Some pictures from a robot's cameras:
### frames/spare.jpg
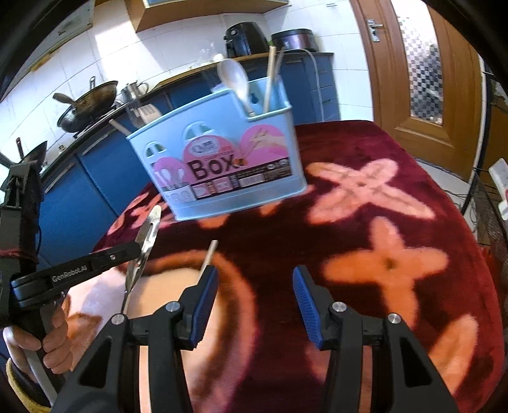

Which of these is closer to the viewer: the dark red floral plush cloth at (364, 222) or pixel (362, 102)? the dark red floral plush cloth at (364, 222)
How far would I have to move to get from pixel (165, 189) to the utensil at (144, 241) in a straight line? 7.8 cm
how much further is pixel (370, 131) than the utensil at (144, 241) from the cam 12.9 cm
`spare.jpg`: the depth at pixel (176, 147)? 18.9 cm
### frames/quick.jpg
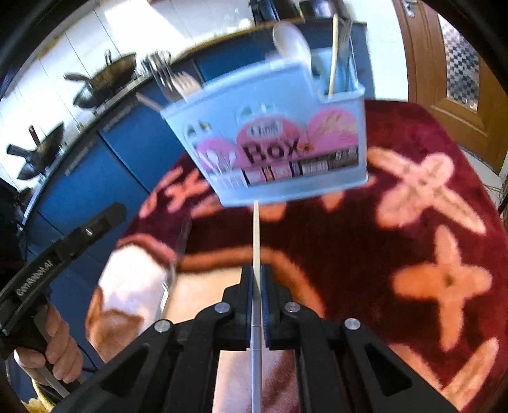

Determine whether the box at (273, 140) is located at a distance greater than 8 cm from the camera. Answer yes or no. yes
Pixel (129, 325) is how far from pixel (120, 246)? 15.4 cm
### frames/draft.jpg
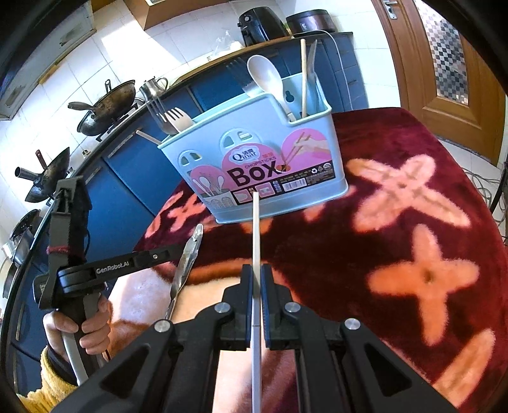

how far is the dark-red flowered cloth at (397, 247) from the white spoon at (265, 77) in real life 21.3 cm
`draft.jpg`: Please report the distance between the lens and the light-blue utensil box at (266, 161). 18.9 cm
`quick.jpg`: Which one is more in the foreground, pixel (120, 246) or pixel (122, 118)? pixel (120, 246)
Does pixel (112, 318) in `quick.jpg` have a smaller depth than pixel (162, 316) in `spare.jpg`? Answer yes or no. no
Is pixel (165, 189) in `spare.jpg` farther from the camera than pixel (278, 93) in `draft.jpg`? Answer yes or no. yes
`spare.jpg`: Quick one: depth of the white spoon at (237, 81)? 18.4 cm
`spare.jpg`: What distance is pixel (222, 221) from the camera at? 22.4 cm
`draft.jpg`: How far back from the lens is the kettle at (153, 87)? 73.1 cm
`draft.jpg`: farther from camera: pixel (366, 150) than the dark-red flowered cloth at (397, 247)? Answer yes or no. yes
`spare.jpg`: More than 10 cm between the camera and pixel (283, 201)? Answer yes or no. yes
